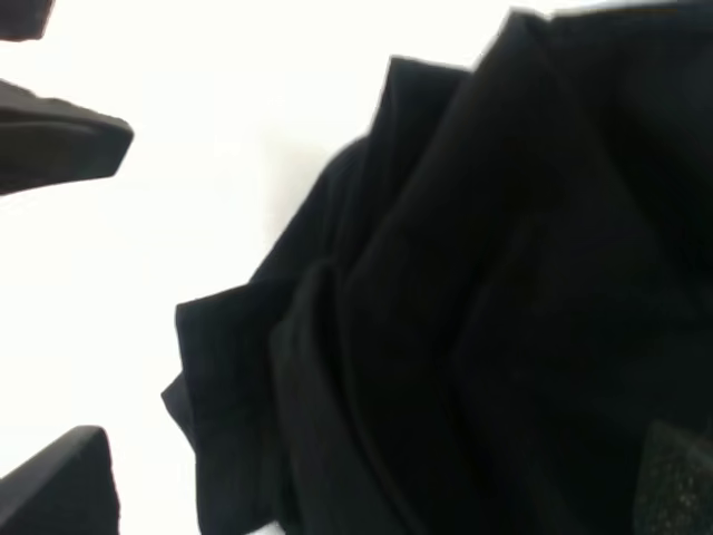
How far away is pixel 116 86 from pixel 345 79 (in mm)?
134

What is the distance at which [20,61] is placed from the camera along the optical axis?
1.220ft

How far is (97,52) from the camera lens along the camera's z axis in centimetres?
33.7

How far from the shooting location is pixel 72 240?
0.35 m

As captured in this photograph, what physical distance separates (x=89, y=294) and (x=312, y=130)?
0.499ft

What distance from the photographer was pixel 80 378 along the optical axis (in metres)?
0.34

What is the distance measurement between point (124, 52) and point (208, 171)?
8.3 centimetres

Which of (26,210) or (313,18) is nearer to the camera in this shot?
(313,18)

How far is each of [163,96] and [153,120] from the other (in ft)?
0.04

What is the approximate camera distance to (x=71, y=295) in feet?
1.13

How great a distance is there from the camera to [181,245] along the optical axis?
305 mm

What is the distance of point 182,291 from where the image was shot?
30.4cm

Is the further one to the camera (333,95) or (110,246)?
(110,246)

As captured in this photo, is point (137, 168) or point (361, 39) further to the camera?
point (137, 168)

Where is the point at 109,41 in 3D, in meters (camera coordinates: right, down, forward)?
(-0.120, -0.113, 0.333)

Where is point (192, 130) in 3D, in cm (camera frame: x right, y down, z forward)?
(-7.3, -6.3, 30.2)

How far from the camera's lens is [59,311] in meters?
0.35

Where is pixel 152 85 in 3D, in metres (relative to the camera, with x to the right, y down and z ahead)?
(-0.094, -0.087, 0.316)

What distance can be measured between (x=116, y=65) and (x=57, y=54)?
0.05 metres

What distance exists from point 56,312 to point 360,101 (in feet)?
0.67

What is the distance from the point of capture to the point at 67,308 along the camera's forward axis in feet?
1.14
